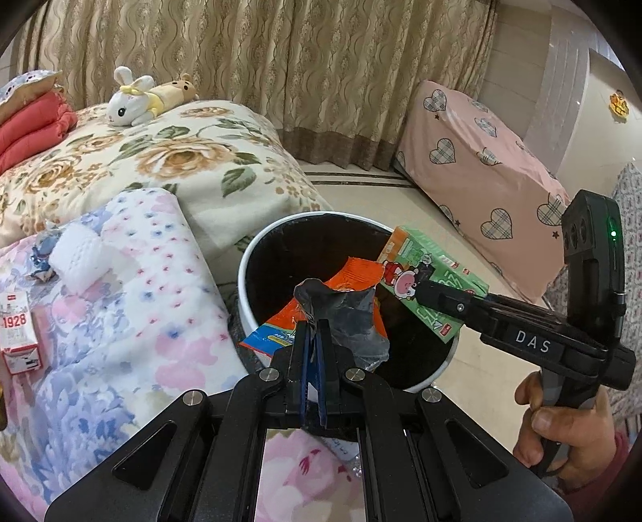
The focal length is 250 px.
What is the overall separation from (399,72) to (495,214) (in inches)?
43.81

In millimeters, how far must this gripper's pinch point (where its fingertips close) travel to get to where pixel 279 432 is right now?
80

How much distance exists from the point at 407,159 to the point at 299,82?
93.0 cm

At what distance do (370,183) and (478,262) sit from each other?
0.869m

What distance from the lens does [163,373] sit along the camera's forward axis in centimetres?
14.9

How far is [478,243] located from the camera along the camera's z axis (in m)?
1.233

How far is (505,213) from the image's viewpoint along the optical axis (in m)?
1.026

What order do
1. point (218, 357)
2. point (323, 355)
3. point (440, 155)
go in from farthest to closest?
1. point (440, 155)
2. point (218, 357)
3. point (323, 355)

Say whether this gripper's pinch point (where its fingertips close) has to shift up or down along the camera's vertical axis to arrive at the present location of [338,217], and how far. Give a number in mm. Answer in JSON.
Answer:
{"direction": "up", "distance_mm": 85}

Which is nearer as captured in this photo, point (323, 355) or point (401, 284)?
point (323, 355)

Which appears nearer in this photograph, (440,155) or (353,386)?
(353,386)

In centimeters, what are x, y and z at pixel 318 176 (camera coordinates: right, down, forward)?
(6.4, -55.6, 151.3)

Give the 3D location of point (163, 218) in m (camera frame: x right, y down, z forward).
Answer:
(-0.185, -0.059, 0.274)

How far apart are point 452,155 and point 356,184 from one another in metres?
0.665

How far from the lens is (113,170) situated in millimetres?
321

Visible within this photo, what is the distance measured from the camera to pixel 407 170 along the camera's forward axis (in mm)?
1620

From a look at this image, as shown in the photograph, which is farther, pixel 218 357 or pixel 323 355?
pixel 218 357

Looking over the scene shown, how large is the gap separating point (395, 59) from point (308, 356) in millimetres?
1772

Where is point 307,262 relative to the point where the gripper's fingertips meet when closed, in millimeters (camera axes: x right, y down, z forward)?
(-2, -36, 150)

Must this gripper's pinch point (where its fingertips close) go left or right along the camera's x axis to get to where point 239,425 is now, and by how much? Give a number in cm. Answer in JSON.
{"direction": "left", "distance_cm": 1.8}

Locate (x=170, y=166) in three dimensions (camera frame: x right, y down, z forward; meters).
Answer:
(-0.231, -0.162, 0.344)

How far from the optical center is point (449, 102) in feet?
3.853

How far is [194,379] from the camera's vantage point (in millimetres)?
153

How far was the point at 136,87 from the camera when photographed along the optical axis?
0.431 m

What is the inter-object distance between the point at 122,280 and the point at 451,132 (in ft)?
5.534

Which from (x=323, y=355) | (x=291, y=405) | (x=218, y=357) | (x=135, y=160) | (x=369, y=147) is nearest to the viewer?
(x=291, y=405)

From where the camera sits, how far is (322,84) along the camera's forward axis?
4.001 ft
